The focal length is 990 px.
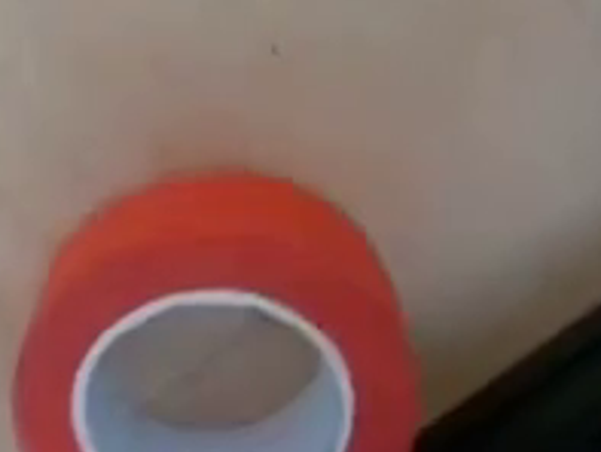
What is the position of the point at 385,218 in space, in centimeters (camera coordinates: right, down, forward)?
(1.3, -0.1, 16.3)

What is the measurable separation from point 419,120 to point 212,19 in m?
0.034

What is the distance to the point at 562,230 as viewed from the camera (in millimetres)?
165

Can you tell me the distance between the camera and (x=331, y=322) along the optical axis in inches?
5.74

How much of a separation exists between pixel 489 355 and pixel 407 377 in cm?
2.8

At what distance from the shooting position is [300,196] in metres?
0.157

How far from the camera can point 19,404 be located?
0.482 ft

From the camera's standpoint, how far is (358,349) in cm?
14.8

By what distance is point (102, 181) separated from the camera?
15.7 centimetres

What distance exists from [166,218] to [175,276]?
10 mm

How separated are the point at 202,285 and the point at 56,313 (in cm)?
2.2

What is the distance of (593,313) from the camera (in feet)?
0.559

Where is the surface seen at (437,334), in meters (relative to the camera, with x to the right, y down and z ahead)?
(0.022, 0.018, 0.171)

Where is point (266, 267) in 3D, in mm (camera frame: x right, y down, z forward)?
(-5, 6, 143)

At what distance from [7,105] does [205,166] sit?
3.2 cm

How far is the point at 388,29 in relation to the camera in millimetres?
151

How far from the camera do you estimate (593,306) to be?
0.561 ft

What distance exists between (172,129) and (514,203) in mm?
54
